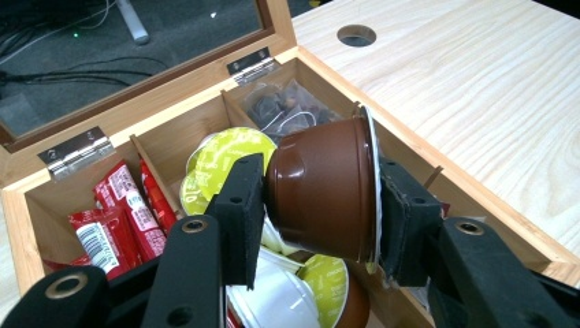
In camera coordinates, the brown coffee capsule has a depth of eight centimetres.
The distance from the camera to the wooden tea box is nineteen centimetres.
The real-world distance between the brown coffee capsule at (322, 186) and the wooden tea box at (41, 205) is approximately twenty centimetres.
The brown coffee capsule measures three centimetres across.
